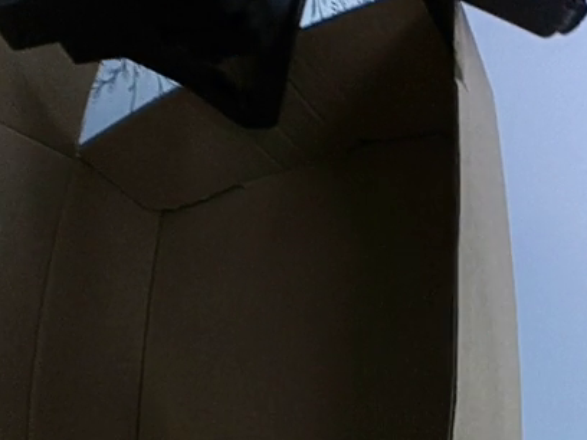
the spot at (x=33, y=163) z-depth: 19 centimeters
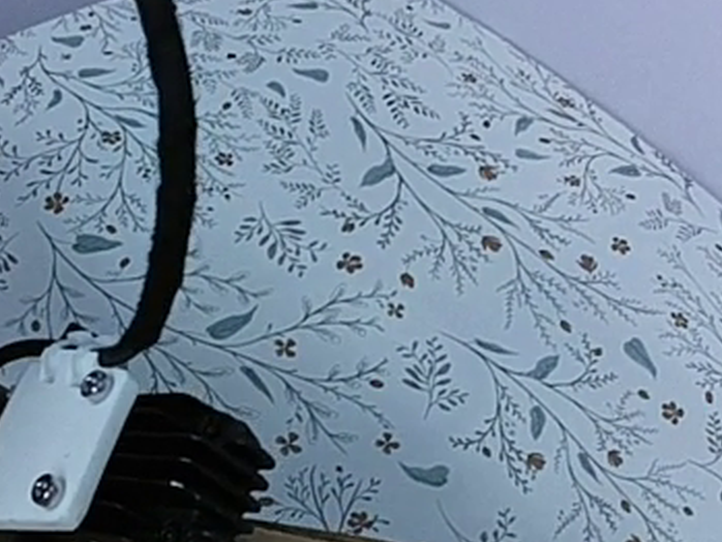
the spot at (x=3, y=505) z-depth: 13 centimeters
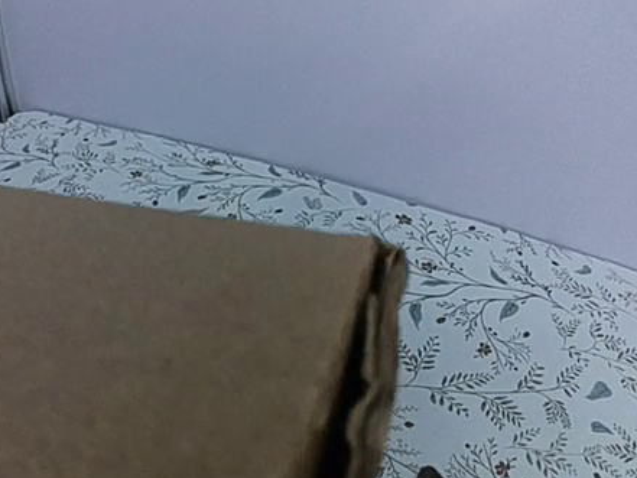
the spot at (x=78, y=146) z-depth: 59 centimeters
